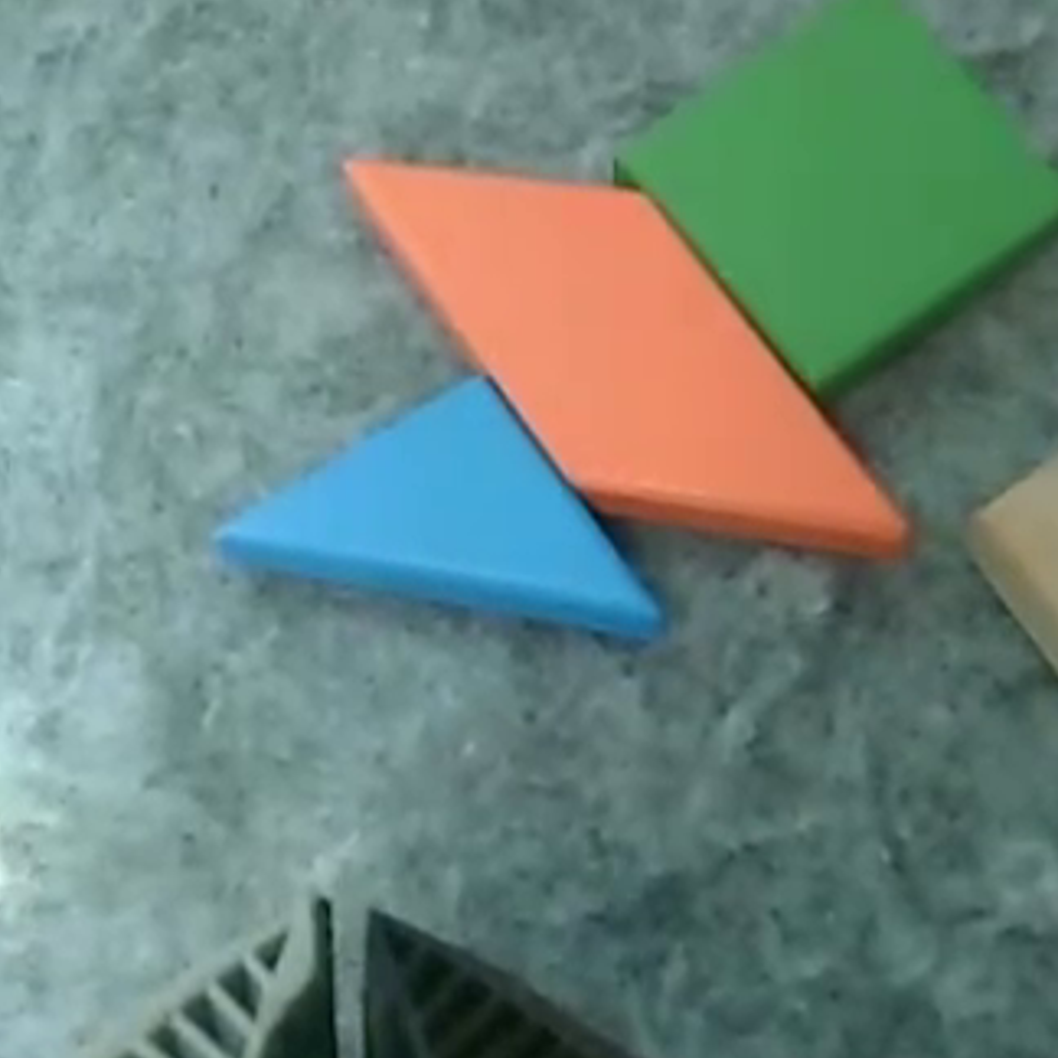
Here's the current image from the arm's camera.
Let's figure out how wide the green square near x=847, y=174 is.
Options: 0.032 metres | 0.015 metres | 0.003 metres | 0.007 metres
0.032 metres
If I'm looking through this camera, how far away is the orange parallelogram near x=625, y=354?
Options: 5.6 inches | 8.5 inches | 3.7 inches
5.6 inches
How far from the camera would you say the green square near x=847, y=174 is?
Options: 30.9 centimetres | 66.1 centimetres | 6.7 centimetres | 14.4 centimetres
14.4 centimetres
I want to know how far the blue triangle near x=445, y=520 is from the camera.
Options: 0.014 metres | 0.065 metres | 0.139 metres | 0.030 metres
0.139 metres
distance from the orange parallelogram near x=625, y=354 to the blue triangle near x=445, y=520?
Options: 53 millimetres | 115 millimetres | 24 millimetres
24 millimetres
